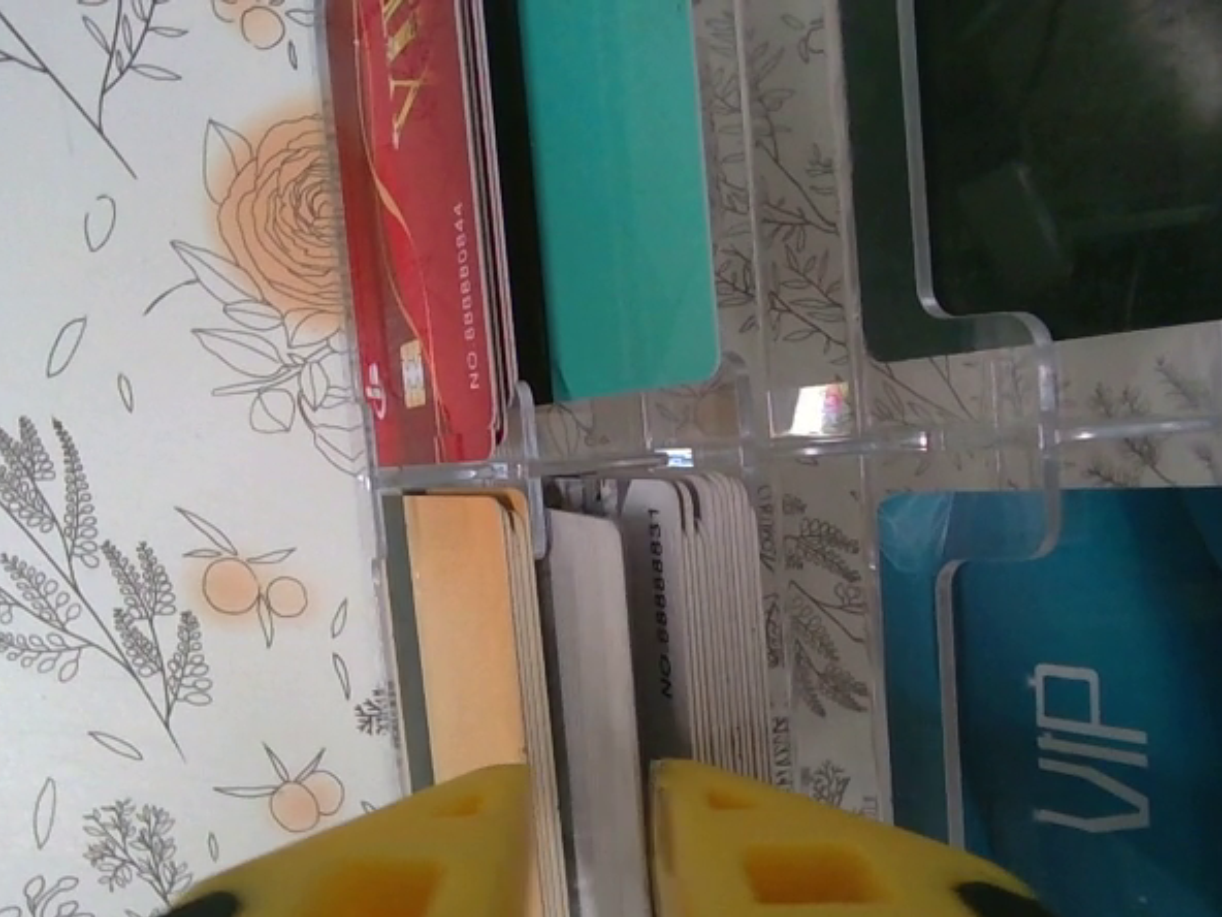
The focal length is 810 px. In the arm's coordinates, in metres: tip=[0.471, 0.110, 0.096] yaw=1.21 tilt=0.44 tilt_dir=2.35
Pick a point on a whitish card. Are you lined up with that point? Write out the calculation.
Whitish card: at (597, 643)
Going straight down, the gripper lands at: (571, 758)
Gap right in the picture: about 0.004 m
Gap up in the picture: about 0.015 m
Picture right, in the arm's axes = (cos(yaw), sin(yaw)) = (cos(1.21), sin(1.21)) = (0.353, 0.936)
Picture up, in the arm's axes = (-sin(yaw), cos(yaw)) = (-0.936, 0.353)
Move = gap right * picture right + gap up * picture up = 0.004 * (0.353, 0.936) + 0.015 * (-0.936, 0.353) = (-0.013, 0.009) m
Target = tip + move = (0.471, 0.110) + (-0.013, 0.009) = (0.458, 0.119) m
Length of the move = sqrt((-0.013)^2 + 0.009^2) = 0.016 m
Lined up (within 0.02 m)? 0.016 < 0.02, so yes
